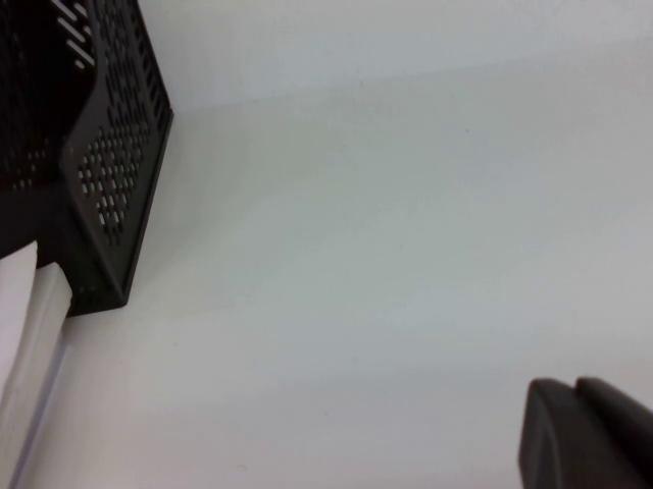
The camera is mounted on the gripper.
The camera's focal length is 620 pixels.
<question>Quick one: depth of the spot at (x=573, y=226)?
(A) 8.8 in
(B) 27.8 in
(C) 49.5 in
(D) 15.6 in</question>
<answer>(D)</answer>
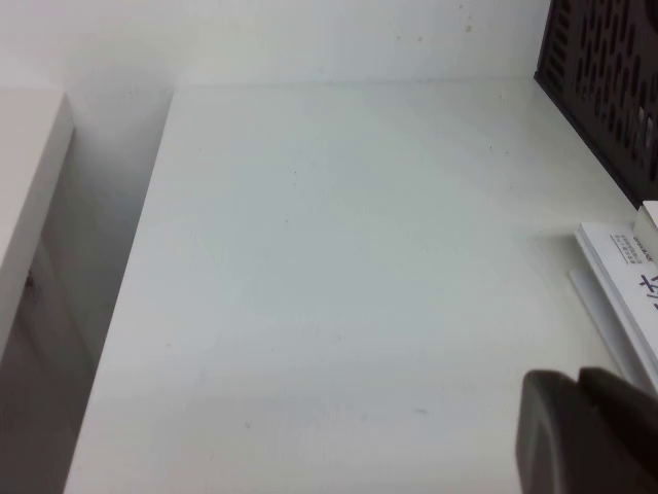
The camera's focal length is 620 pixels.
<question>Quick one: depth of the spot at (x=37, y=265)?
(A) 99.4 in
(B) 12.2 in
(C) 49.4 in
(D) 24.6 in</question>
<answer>(D)</answer>
